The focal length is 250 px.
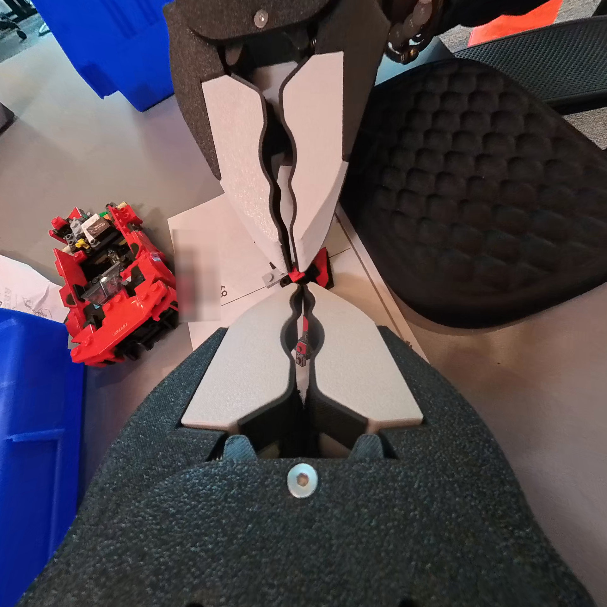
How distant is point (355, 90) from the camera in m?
0.105

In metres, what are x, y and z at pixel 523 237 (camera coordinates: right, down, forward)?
(0.107, -0.032, 0.124)

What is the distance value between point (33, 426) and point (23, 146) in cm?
36.8

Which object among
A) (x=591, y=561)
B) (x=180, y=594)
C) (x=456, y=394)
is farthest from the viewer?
(x=591, y=561)

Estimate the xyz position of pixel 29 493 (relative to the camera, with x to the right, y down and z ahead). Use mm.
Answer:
(-124, 86, 116)

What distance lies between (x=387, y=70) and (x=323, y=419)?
0.272 metres

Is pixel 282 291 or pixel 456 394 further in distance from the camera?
pixel 282 291

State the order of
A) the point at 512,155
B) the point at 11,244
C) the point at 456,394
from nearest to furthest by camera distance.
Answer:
the point at 456,394 → the point at 512,155 → the point at 11,244

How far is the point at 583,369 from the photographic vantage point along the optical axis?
0.384ft

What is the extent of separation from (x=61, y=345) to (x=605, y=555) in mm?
273

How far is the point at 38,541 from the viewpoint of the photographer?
113 millimetres

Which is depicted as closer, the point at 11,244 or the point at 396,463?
the point at 396,463

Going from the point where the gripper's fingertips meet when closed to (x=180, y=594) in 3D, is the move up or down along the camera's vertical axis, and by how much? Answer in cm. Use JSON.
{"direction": "down", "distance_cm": 5.2}

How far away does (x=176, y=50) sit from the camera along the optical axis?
0.112 meters

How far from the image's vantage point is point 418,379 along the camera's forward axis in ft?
0.245

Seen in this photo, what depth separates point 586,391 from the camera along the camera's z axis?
0.374 ft

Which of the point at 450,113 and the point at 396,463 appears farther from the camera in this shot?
the point at 450,113

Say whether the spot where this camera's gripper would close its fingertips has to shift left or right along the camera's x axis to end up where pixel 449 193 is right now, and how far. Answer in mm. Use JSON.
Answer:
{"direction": "right", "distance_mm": 81}

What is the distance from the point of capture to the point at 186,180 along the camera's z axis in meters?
0.221

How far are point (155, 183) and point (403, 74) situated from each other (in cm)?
21.6

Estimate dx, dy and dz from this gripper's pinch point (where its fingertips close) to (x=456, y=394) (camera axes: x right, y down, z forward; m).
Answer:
(0.043, 0.034, -0.074)

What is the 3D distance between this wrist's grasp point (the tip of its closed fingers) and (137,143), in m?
0.251

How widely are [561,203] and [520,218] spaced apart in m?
0.020

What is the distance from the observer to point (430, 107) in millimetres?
163

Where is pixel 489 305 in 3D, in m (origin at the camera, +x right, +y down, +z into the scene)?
(0.088, 0.001, 0.120)

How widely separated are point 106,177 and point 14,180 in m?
0.138

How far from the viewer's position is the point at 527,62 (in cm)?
22.4
